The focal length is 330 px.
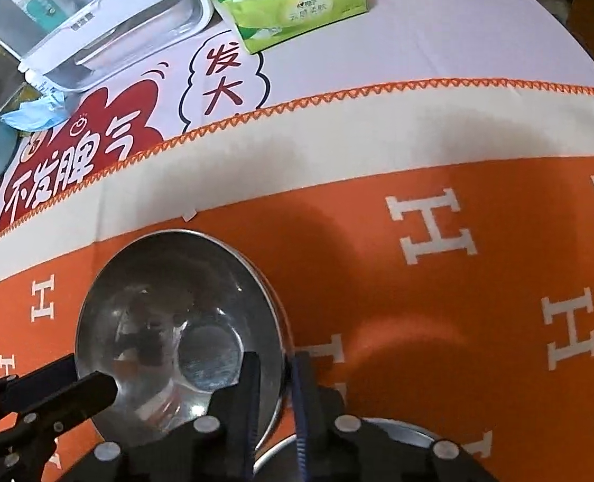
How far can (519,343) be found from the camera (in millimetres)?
151

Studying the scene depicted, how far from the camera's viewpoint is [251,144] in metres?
0.237

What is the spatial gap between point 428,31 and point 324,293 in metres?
0.265

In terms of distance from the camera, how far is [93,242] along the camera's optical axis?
248 mm

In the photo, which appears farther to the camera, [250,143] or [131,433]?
[250,143]

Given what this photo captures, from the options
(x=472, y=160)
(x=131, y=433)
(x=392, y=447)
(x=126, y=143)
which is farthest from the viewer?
(x=126, y=143)

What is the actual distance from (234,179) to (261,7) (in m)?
0.166

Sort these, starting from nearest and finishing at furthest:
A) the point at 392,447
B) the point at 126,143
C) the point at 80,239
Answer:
the point at 392,447 < the point at 80,239 < the point at 126,143

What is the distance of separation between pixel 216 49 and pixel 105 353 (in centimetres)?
31.0

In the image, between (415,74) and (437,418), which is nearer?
(437,418)

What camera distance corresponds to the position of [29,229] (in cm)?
28.7

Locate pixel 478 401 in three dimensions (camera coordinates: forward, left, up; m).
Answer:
(0.146, -0.106, -0.087)

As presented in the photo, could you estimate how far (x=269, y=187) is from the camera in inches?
8.69

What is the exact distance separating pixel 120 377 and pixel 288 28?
1.028ft

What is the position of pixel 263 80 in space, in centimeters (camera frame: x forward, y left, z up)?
(26.1, 2.7, 14.4)

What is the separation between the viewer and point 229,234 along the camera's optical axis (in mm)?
217

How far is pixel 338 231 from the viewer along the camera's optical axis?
7.83 inches

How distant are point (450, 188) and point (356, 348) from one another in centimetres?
11.7

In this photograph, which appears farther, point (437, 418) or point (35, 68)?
point (35, 68)

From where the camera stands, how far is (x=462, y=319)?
0.165 meters

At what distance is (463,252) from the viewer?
0.579 ft

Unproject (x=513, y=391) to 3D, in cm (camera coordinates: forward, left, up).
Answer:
(14.2, -12.9, -8.3)

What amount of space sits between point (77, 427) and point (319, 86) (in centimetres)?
35.5
